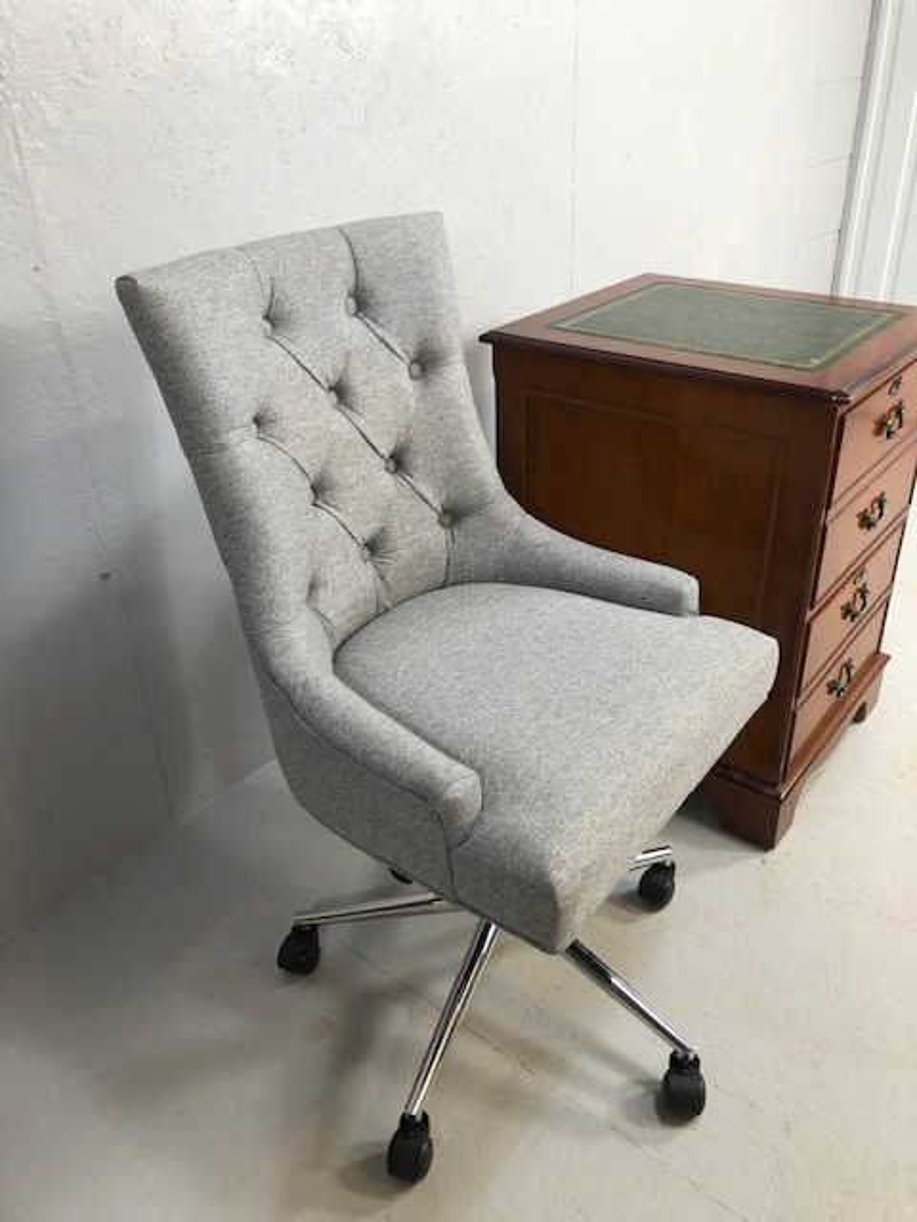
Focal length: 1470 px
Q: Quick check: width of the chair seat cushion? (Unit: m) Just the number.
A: 0.45
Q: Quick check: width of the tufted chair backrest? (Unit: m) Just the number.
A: 0.47
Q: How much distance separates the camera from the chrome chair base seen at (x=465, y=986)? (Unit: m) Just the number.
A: 1.79
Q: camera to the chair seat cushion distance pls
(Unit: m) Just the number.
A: 1.64
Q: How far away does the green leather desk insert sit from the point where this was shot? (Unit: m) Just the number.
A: 2.15
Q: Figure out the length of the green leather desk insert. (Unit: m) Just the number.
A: 0.51
